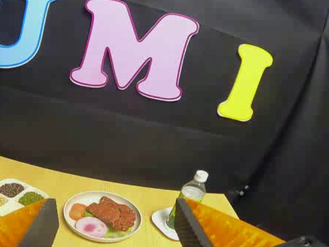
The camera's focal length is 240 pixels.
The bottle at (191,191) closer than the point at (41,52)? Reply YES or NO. YES
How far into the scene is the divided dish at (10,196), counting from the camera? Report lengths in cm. 51.8
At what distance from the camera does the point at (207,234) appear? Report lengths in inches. 4.2
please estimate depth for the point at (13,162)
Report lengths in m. 0.697
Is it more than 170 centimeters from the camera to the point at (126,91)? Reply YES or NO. NO
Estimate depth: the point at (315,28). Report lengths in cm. 80.1
